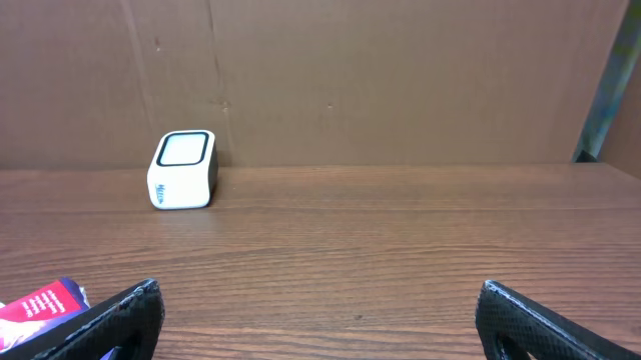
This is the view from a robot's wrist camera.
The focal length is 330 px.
Is the small white box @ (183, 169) on the left or right of the gripper as seen in the photo?
Answer: The small white box? left.
Please tell me the depth of the small white box as seen from the camera.
Answer: Estimated at 48.4 centimeters.
